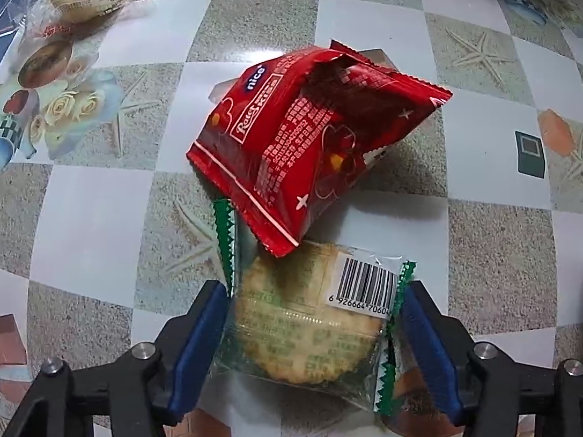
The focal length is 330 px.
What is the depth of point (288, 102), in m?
0.104
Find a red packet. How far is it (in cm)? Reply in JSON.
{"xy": [292, 134], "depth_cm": 10.3}
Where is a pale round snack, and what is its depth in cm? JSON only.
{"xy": [299, 338], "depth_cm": 10.1}
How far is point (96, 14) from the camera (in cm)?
15.6
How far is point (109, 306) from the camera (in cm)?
11.7
